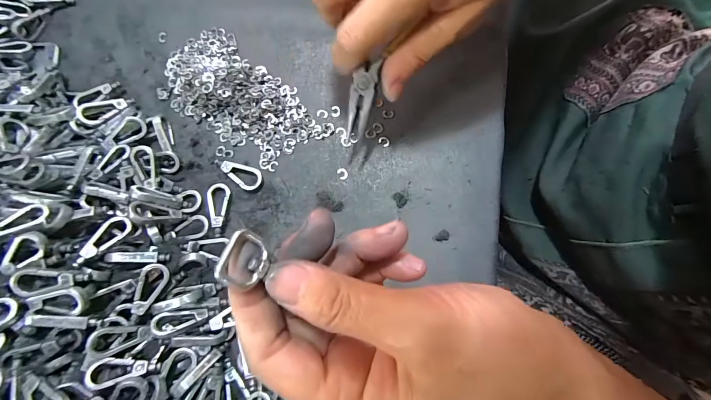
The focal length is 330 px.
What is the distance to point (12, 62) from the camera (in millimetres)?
267

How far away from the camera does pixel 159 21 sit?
268 mm

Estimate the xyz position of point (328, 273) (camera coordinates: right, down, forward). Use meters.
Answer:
(-0.010, 0.027, 0.124)

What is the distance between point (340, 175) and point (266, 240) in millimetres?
67

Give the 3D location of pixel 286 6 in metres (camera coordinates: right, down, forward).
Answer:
(-0.054, -0.151, 0.261)

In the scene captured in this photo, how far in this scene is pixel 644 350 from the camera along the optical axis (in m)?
0.293

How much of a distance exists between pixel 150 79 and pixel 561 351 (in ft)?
1.026

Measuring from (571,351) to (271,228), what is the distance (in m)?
0.178

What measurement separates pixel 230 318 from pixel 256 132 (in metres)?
0.128

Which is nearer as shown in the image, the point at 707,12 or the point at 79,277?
the point at 79,277

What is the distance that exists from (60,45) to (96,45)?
0.106 ft

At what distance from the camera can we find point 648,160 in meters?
0.272

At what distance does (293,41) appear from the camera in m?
0.257

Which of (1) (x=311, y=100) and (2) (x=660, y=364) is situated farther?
(2) (x=660, y=364)

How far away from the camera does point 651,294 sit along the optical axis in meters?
0.263

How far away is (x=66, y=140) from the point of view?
0.237 m

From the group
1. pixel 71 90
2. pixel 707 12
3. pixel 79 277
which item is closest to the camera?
pixel 79 277

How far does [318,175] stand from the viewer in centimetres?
23.5

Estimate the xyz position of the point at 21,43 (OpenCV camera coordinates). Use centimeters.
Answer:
(-27.1, -12.7, 27.2)

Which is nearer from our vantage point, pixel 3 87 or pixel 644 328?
pixel 3 87

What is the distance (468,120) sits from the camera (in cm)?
23.7

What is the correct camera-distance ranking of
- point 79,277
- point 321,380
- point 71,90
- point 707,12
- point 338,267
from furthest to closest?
point 707,12 → point 71,90 → point 79,277 → point 338,267 → point 321,380

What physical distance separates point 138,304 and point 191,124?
129mm
